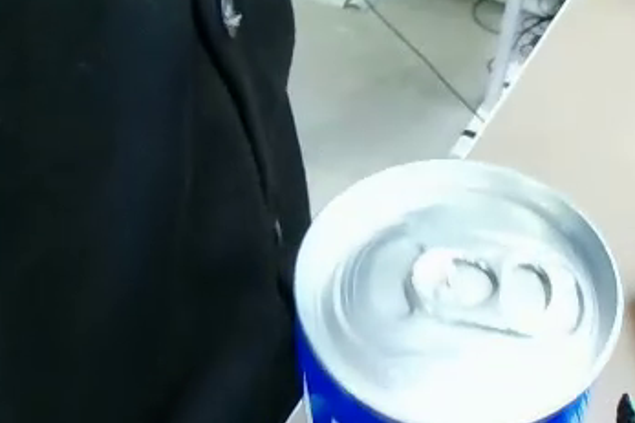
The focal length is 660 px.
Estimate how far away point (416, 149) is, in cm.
160.8
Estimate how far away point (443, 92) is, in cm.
174.3
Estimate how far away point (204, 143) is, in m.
0.20
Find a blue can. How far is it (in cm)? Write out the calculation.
Position in the image: (460, 297)
Edges: (306, 384), (611, 347)
Size in the image = √((611 - 306)² + (384 - 347)²) = 307 px
Physical size ≈ 4.8 cm
Distance = focal length · physical size / size in the image = 660 · 4.8 / 307 = 10.3 cm
